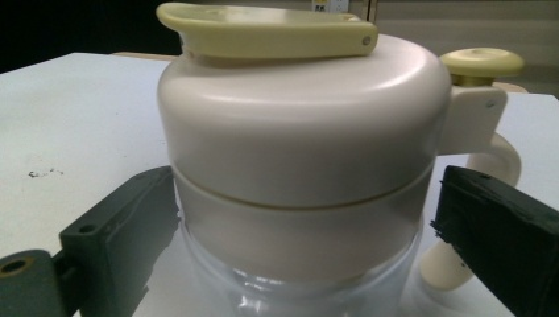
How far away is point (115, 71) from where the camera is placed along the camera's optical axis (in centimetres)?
47.5

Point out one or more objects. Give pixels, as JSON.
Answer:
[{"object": "cream-lidded glass jar", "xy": [299, 159]}]

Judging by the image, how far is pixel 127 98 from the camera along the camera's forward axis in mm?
370

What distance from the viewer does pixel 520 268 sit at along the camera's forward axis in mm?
61

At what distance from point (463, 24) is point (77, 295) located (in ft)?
5.001

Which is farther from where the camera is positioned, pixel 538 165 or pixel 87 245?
pixel 538 165

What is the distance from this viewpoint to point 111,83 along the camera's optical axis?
0.424 metres

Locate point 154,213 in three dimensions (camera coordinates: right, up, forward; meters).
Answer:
(-0.032, -0.014, 0.073)

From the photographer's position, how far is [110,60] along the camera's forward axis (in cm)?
54.4

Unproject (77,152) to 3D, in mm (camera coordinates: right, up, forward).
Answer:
(-186, 5, 263)

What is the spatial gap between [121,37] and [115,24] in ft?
0.166

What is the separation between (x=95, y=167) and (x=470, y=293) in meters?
0.276

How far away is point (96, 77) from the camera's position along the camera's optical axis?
1.498ft

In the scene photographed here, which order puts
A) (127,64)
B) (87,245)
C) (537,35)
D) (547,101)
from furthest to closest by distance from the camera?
1. (537,35)
2. (127,64)
3. (547,101)
4. (87,245)

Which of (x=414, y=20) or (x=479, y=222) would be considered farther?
(x=414, y=20)

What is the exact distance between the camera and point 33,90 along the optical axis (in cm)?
41.3

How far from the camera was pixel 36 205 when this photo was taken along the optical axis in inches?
8.04

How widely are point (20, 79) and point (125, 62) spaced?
159mm
